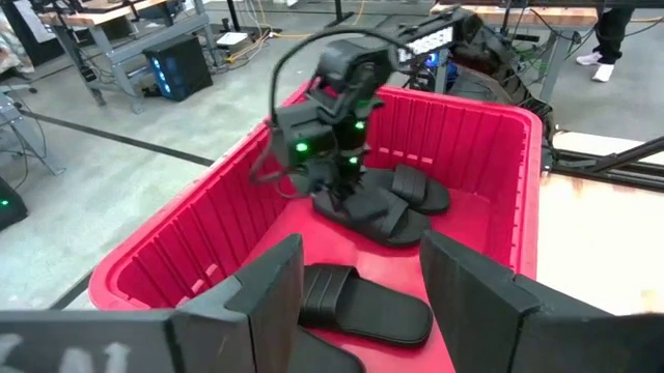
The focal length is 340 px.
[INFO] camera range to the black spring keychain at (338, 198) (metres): Not in the image.
[INFO] pixel of the bin: (358, 254)
